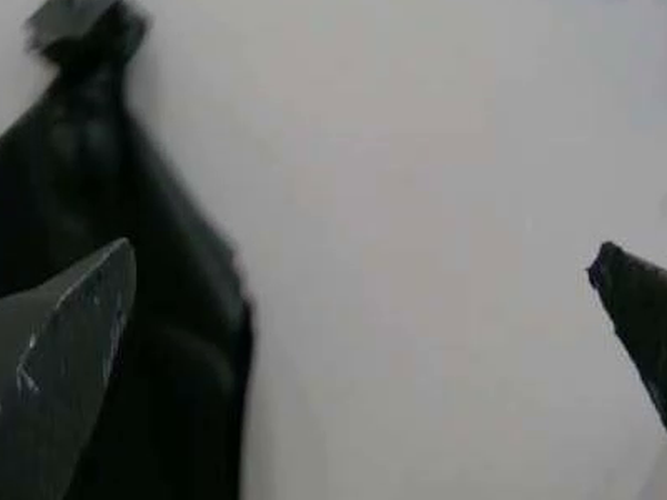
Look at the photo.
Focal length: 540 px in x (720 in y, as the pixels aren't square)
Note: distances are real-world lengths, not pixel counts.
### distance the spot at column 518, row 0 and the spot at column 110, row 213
They're about 0.326 meters apart.

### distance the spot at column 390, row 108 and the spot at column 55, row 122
They're about 0.247 meters apart.

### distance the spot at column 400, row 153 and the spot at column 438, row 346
They're about 0.118 meters apart.

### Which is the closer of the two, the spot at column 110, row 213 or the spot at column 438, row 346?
The spot at column 110, row 213 sits closer.

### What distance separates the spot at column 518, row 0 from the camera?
Estimated at 0.420 meters.

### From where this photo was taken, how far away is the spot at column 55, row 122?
About 0.376 meters.

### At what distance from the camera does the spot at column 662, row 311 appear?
Approximately 0.102 meters.

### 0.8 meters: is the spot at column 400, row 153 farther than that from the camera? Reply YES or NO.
NO

